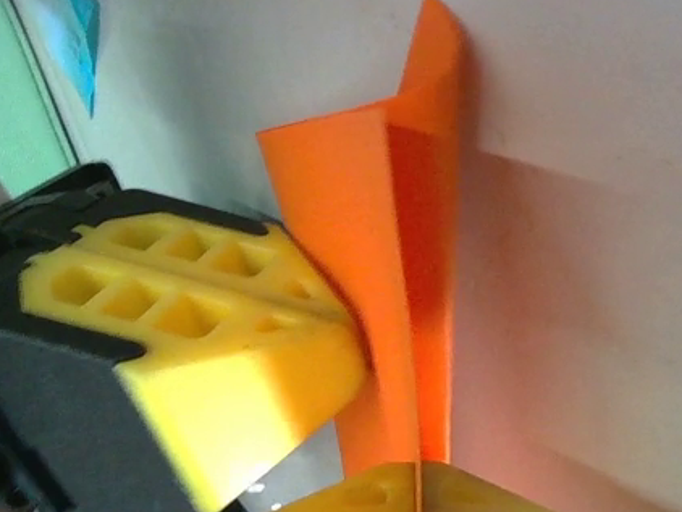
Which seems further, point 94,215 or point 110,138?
point 110,138

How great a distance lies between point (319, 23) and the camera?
107 mm

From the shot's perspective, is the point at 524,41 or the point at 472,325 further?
the point at 472,325

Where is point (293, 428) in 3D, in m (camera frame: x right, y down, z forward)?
(-0.008, 0.032, 0.117)

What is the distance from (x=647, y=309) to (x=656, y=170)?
1.7 cm

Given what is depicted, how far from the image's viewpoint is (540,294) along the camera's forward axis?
0.08 metres

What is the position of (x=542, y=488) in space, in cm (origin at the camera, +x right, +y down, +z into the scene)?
(3.3, 3.8, 10.0)

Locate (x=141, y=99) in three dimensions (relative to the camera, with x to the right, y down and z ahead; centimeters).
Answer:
(-6.7, -5.3, 22.2)

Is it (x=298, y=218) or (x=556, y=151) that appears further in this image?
(x=298, y=218)

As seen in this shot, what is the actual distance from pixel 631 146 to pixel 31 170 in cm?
37.2

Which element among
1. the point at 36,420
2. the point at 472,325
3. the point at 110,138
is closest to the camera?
the point at 472,325

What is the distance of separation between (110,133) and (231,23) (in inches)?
6.59

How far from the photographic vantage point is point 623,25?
0.195 feet

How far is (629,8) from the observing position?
58 millimetres

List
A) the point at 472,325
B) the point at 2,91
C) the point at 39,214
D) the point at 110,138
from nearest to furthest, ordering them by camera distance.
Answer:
the point at 472,325
the point at 39,214
the point at 110,138
the point at 2,91

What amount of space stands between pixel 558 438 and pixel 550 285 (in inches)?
1.03

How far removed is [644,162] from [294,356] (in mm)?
68

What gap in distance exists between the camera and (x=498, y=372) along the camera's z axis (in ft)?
0.32

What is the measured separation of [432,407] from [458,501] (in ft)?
0.07

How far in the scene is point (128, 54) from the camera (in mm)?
214

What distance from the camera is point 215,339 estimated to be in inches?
4.35

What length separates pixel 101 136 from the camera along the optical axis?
307mm

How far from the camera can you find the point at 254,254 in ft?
0.44
